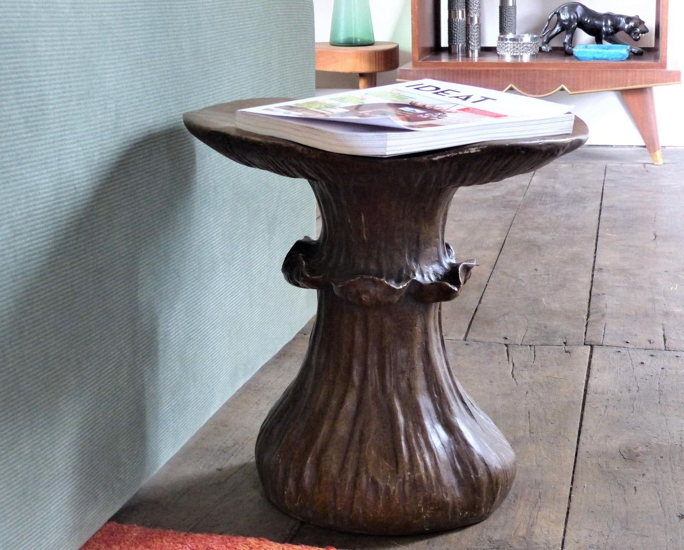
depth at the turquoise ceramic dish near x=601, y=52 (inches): 118.3
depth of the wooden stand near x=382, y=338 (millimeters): 1307
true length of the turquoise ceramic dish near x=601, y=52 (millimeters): 142
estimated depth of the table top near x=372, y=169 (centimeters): 115.1
